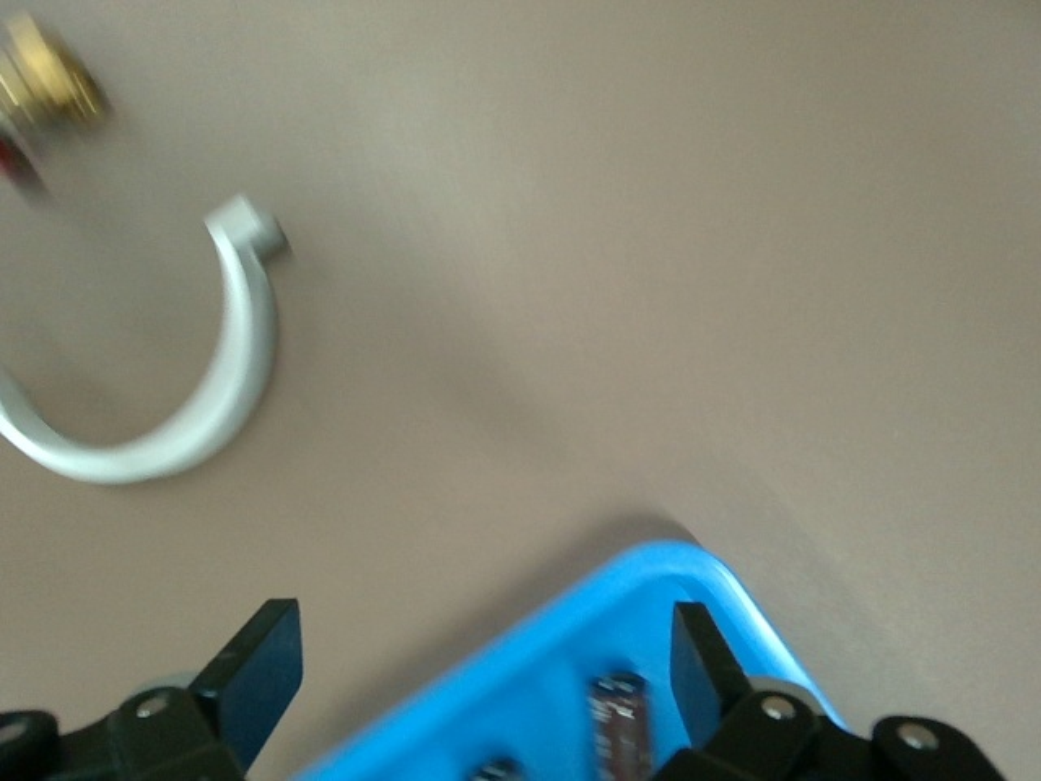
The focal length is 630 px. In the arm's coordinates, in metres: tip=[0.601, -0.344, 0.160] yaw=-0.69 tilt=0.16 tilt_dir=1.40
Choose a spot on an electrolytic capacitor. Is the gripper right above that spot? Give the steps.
Electrolytic capacitor: at (615, 695)
Where the gripper would land: (531, 535)
Gap right in the image ≈ 0.039 m
Gap up in the image ≈ -0.070 m
Image right, in the arm's axes = (cos(yaw), sin(yaw)) = (cos(-0.69), sin(-0.69)) = (0.771, -0.637)
Image up, in the arm's axes = (-sin(yaw), cos(yaw)) = (0.637, 0.771)
Move = gap right · image right + gap up · image up = 0.039 · (0.771, -0.637) + (-0.070) · (0.637, 0.771) = (-0.015, -0.079) m
Goal = tip + move = (0.601, -0.344) + (-0.015, -0.079) = (0.586, -0.423) m
Distance to move = √((-0.015)² + (-0.079)²) = 0.080 m
Lined up (within 0.02 m)? 0.080 ≥ 0.02, so no
